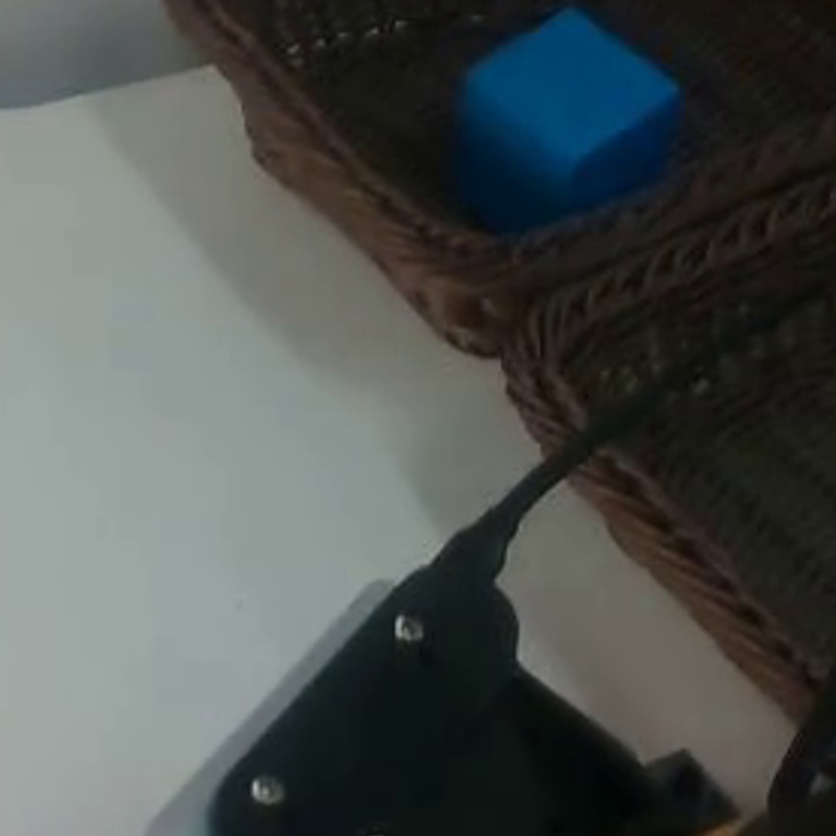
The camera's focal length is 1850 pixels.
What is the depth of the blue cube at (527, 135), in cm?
58.7
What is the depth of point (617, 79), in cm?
58.2
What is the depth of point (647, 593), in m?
0.541
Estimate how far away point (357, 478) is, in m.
0.564
